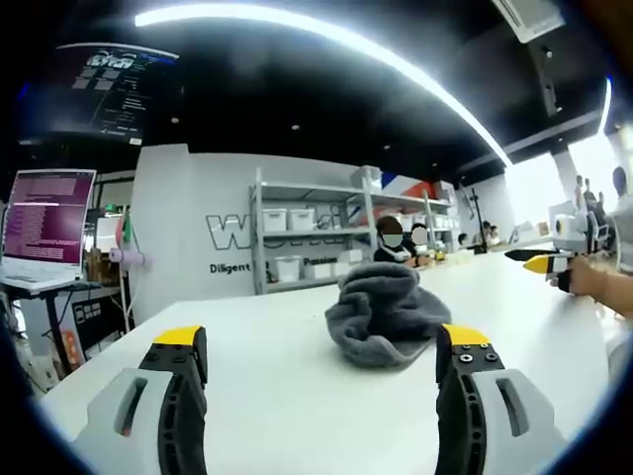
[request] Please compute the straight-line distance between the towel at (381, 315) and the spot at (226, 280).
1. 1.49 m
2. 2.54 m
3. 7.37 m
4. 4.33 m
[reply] 2.
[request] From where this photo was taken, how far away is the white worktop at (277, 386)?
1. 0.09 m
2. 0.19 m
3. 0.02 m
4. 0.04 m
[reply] 2.
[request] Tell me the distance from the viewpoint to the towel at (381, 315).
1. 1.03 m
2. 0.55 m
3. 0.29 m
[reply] 3.
